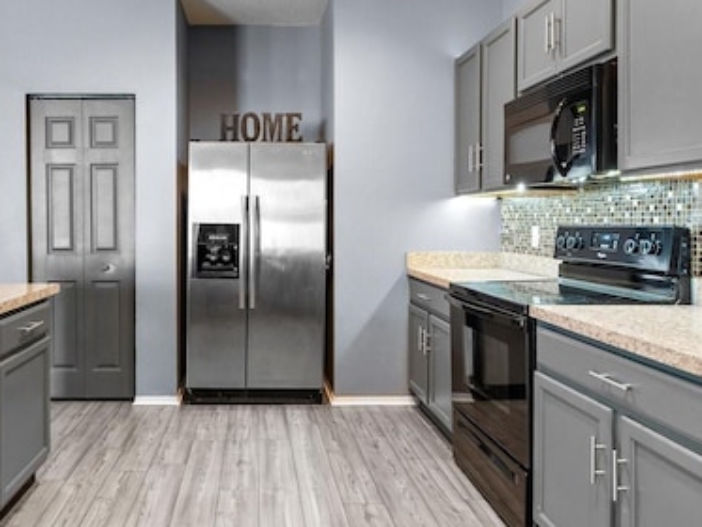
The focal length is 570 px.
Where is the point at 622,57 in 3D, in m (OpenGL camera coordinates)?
(0.96, 0.75, -2.17)

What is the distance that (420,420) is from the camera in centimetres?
367

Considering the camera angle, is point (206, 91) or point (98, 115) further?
point (206, 91)

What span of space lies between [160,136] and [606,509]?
3.08 metres

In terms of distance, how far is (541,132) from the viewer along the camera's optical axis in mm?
2722

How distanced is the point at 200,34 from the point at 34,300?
2.95 meters

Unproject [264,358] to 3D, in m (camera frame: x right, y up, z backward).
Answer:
(-0.58, -0.62, -3.81)

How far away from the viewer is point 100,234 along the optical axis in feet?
12.1

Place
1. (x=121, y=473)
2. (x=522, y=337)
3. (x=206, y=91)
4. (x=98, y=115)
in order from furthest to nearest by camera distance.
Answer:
(x=206, y=91) > (x=98, y=115) > (x=121, y=473) > (x=522, y=337)

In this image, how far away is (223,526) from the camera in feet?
7.68

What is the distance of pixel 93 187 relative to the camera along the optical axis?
366cm

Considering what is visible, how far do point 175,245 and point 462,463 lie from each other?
6.99 ft

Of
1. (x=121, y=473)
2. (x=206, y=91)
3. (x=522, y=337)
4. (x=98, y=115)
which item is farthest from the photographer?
(x=206, y=91)

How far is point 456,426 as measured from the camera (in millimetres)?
3002

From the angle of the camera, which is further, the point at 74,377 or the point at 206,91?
the point at 206,91

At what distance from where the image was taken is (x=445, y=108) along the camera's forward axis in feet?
12.7

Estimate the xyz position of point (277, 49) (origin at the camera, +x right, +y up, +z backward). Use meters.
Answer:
(-0.60, 1.75, -4.53)

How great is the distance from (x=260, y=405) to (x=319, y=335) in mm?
591

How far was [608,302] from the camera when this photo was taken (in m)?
2.29

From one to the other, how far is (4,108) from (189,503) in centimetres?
277

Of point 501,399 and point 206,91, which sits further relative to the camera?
point 206,91

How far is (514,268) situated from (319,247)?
47.9 inches

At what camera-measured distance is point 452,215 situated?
392 centimetres
